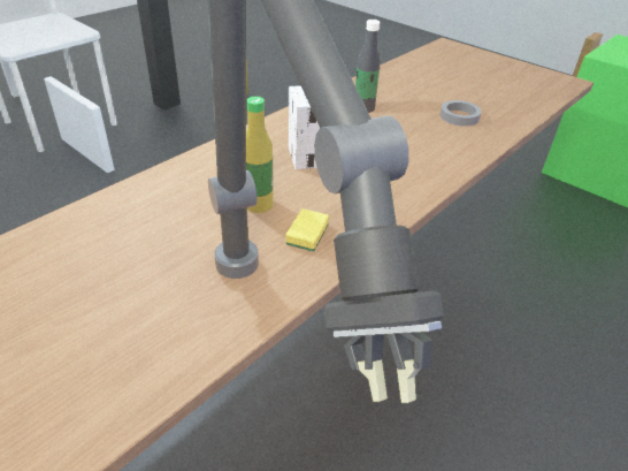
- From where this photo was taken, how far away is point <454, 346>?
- 1639 millimeters.
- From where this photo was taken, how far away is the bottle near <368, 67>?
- 1325 millimeters.
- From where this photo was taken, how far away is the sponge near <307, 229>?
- 979 millimeters.
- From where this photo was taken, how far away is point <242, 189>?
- 808 millimeters.
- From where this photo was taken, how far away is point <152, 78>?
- 2688 millimeters.
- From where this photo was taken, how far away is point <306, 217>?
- 1008 millimeters.
